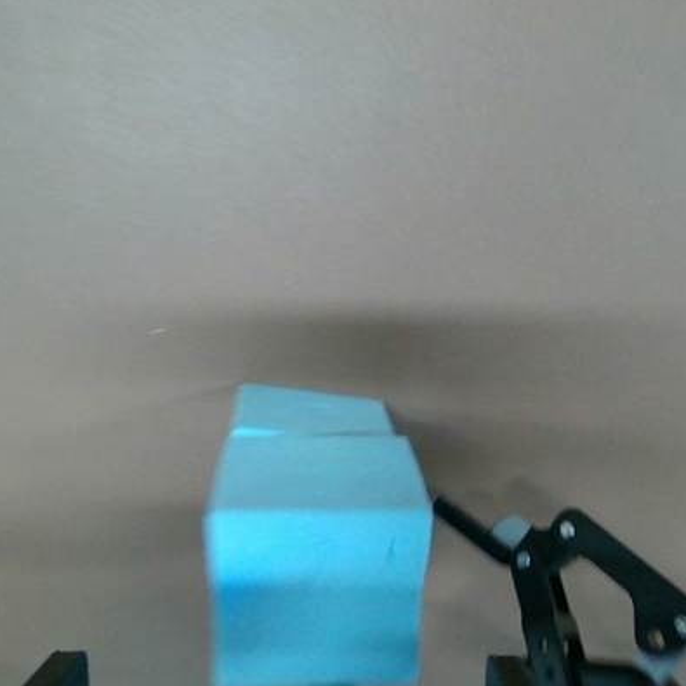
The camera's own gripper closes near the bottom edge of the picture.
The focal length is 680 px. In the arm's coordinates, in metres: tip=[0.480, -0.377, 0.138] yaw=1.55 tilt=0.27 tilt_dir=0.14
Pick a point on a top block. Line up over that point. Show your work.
Top block: at (318, 584)
Going straight down, the gripper lands at: (290, 606)
Offset right in the picture: about 0.008 m
Offset up in the picture: about 0.006 m
Picture right, in the arm's axes = (cos(yaw), sin(yaw)) = (cos(1.55), sin(1.55)) = (0.021, 1.000)
Picture up, in the arm's axes = (-sin(yaw), cos(yaw)) = (-1.000, 0.021)
Move = offset right * picture right + offset up * picture up = 0.008 * (0.021, 1.000) + 0.006 * (-1.000, 0.021) = (-0.006, 0.008) m
Target = tip + move = (0.480, -0.377) + (-0.006, 0.008) = (0.474, -0.369) m
Distance to move = sqrt((-0.006)^2 + 0.008^2) = 0.010 m
Lined up before moving (within 0.02 m)? 0.010 < 0.02, so yes
